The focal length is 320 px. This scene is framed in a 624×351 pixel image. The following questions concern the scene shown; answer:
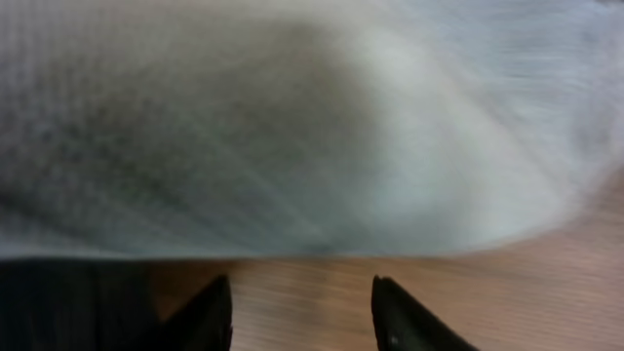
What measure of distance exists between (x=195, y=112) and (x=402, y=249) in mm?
97

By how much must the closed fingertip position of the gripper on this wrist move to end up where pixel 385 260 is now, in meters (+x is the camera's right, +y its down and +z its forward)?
(0.030, -0.001, 0.029)

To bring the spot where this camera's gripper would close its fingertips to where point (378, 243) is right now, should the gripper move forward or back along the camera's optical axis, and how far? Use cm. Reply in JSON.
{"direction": "forward", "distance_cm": 2.7}

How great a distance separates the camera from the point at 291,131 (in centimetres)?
12.1

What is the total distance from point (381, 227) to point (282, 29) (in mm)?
86

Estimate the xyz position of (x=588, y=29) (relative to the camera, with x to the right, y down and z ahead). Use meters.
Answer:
(0.100, -0.052, 0.113)

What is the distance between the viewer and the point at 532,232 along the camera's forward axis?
0.115 m

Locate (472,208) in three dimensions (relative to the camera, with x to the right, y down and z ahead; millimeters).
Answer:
(62, 13, 119)

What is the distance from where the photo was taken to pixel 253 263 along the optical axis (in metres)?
0.131

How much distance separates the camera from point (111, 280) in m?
0.129

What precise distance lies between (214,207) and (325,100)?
0.195 ft

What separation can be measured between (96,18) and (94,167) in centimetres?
6.1

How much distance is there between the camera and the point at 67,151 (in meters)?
0.127

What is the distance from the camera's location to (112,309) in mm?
130

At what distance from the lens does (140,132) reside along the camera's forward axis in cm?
12.6

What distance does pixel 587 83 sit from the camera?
4.44 inches

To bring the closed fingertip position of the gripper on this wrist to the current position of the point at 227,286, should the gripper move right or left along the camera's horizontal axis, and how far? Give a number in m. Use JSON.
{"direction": "left", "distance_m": 0.022}

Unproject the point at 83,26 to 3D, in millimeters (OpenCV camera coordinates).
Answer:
(-92, -60, 127)

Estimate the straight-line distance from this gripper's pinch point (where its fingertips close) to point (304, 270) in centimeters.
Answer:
3.4

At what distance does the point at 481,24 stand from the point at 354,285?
0.111 meters

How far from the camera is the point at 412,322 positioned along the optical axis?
0.211 feet

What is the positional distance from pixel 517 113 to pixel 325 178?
7.5 centimetres
